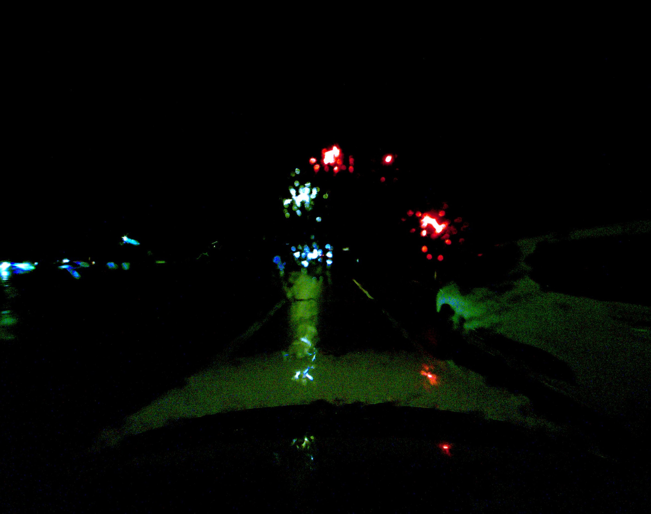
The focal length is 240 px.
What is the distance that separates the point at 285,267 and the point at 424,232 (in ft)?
47.4

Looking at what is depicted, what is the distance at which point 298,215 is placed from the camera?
1250 inches

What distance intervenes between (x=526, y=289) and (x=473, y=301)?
0.94 meters

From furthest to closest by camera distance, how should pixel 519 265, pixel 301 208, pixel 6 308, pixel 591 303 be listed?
1. pixel 301 208
2. pixel 6 308
3. pixel 519 265
4. pixel 591 303

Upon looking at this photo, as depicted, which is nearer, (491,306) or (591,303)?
(591,303)

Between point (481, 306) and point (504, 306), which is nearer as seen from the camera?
point (504, 306)

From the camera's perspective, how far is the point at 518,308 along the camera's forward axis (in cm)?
262

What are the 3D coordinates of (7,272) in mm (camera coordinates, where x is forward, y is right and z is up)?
(3541, -4684, -243)

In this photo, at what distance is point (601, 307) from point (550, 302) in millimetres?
405

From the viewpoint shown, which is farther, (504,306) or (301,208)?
(301,208)

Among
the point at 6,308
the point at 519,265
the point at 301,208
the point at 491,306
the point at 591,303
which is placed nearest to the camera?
the point at 591,303

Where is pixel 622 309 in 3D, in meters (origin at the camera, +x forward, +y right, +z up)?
(1.73, 2.08, -0.38)

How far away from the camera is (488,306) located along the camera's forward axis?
311 cm

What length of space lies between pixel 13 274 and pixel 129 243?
144 ft

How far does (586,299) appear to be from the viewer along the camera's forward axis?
1.98m

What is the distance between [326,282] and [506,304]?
11403 mm

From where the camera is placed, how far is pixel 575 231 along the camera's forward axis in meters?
2.19

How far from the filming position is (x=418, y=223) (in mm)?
26365

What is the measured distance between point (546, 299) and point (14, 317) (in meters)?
6.80

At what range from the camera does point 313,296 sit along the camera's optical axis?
30.3ft

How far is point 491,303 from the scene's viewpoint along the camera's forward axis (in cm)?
306

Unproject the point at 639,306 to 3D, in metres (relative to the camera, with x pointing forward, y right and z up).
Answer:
(1.66, 2.11, -0.34)

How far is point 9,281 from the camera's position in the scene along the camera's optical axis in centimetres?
349
